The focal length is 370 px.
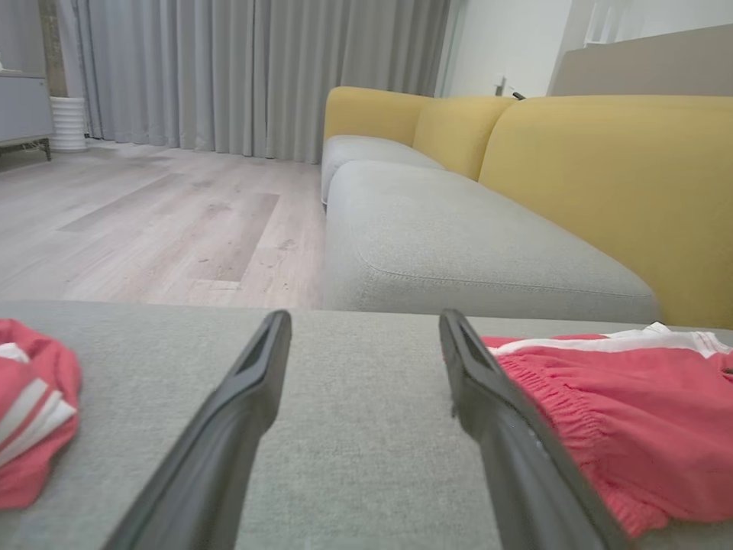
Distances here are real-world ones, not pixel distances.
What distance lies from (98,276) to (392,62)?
3046 millimetres

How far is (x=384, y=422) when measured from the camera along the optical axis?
0.218 metres

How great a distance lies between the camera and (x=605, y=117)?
924 mm

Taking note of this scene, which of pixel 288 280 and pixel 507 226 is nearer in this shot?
pixel 507 226

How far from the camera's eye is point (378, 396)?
0.785ft

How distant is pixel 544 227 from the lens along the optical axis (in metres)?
0.866

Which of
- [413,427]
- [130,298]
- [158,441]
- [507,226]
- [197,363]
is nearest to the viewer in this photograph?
[158,441]

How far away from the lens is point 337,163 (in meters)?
1.685

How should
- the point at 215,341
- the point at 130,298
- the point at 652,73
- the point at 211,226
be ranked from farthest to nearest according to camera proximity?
the point at 211,226 → the point at 652,73 → the point at 130,298 → the point at 215,341

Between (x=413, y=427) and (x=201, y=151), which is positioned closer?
(x=413, y=427)

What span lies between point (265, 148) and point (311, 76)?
2.407 ft

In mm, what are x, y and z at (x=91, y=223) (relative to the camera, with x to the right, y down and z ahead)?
(-1085, -204, 1447)

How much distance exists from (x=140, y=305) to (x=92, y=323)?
0.138 ft

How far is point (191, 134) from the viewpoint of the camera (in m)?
3.299

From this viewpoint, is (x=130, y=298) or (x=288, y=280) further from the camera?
(x=288, y=280)

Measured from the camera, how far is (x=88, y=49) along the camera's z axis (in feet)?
9.678

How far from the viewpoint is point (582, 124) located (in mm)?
997

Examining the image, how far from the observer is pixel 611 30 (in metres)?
1.517

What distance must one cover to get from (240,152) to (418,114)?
5.526ft

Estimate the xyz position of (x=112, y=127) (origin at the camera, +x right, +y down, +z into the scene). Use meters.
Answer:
(-2.183, -1.267, 3.182)

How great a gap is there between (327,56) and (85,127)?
215.5cm

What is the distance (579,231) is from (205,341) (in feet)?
3.073

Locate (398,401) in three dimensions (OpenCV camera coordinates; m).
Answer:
(0.021, 0.081, 0.237)
